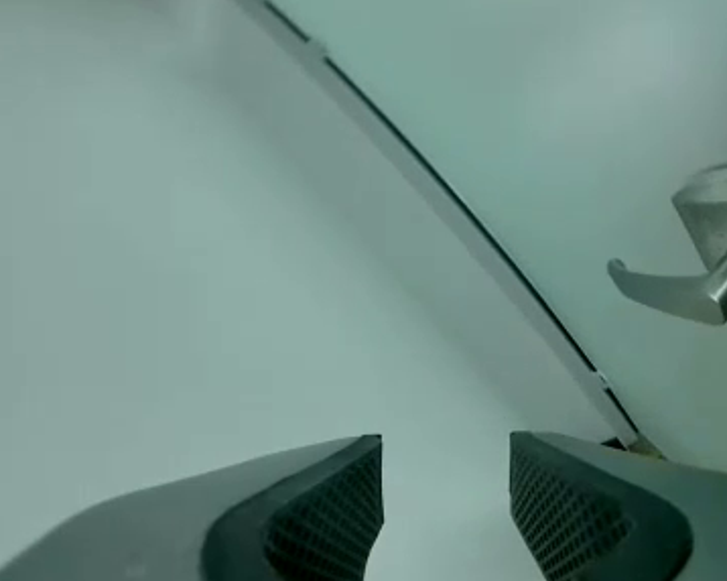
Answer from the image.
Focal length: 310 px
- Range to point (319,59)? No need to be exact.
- Measured from the camera, point (319,59) is 78 centimetres away.
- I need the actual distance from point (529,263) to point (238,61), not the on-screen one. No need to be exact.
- A straight line from point (529,263) to point (238,61) would be 111 centimetres long.
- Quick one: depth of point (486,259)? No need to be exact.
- Measured from the camera, point (486,259) is 80 centimetres away.
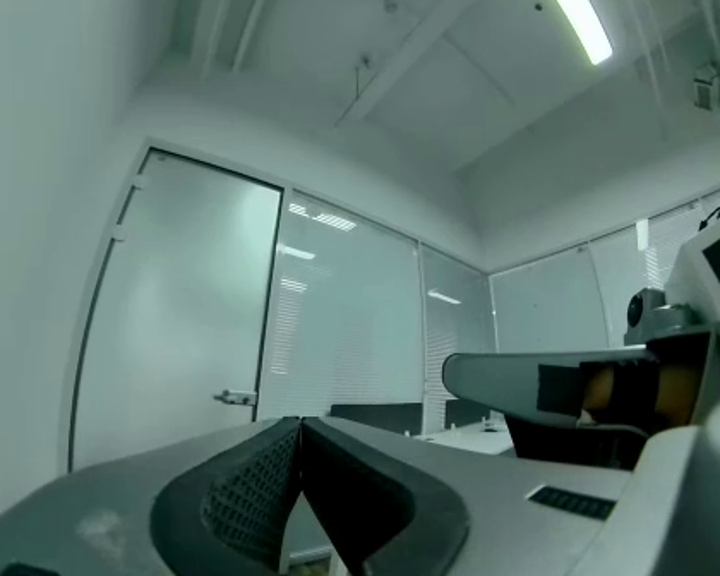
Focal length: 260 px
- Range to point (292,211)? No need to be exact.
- Measured from the camera, point (292,211) is 159 centimetres away.
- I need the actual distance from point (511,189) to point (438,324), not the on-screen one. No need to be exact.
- A straight line from point (511,189) to point (438,324) would be 195 centimetres long.
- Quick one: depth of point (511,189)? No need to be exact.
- Measured from the camera, point (511,189) is 288 centimetres away.
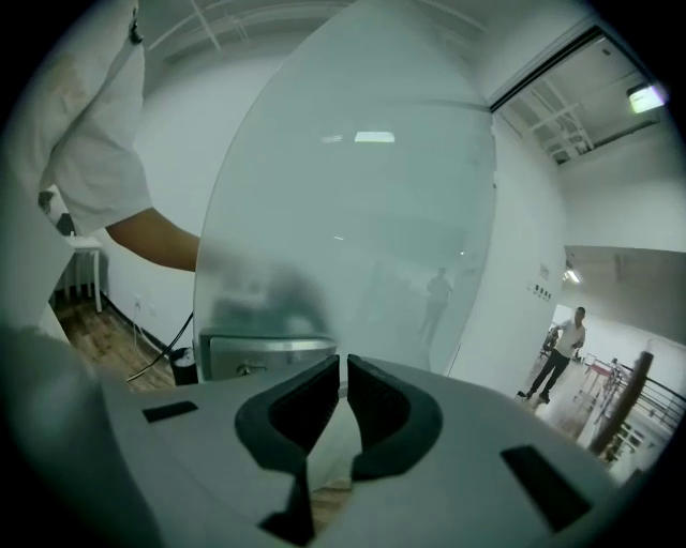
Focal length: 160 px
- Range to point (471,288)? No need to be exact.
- Measured from the camera, point (471,288) is 64 centimetres away.
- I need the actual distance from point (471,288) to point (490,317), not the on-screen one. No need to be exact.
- A straight line from point (471,288) to point (490,317) would be 17 centimetres long.
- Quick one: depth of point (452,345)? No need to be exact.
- Measured from the camera, point (452,345) is 66 centimetres away.
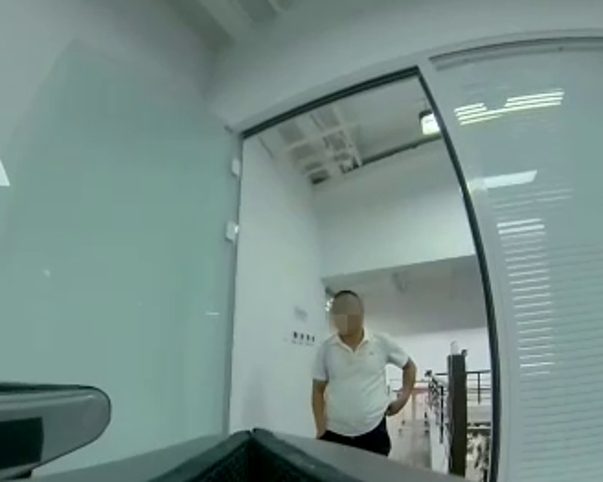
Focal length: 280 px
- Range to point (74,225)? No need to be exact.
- Measured from the camera, point (74,225) is 76 centimetres away.
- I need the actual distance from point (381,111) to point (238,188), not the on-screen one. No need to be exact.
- A straight line from point (381,111) to point (238,188) would be 182 centimetres long.
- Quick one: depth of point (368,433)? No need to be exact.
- Measured from the camera, point (368,433) is 129 centimetres away.
